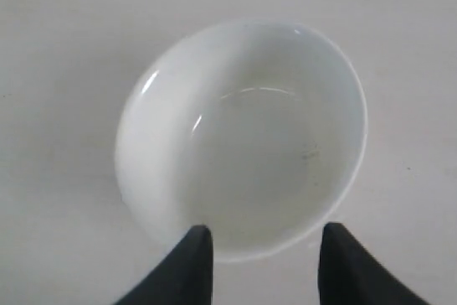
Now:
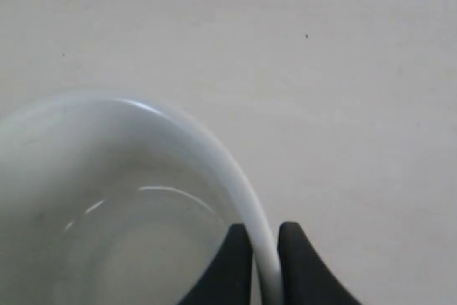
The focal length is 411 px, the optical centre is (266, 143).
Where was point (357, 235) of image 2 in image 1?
out of view
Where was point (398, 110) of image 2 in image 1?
[378, 160]
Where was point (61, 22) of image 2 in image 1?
out of view
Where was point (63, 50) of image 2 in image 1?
out of view
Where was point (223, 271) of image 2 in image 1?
on the gripper
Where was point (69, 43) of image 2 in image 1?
out of view
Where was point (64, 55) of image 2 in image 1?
out of view
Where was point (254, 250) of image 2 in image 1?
on the gripper
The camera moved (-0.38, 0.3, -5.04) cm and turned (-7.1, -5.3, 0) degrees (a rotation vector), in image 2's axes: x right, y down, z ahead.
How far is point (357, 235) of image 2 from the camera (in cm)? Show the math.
In image 1: out of view, so can't triangulate
Depth by eye ≈ 26.4 cm
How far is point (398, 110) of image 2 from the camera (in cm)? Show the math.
In image 1: (378, 160)
Lens distortion: small
With the camera's turn undone = (378, 160) rotated by (7.1, 5.3, 0) degrees = (420, 109)
Shift in x = 420 − 398 = 22 px
Pixels from centre = 420 − 266 = 154 px
Depth = (focal length × move right − pixels from centre × move ahead) ÷ shift = (411 × (-0.38) − 154 × (-5.04)) ÷ 22 = (-156.18 − (-776.16)) ÷ 22 = 619.98 ÷ 22 = 28.2 cm
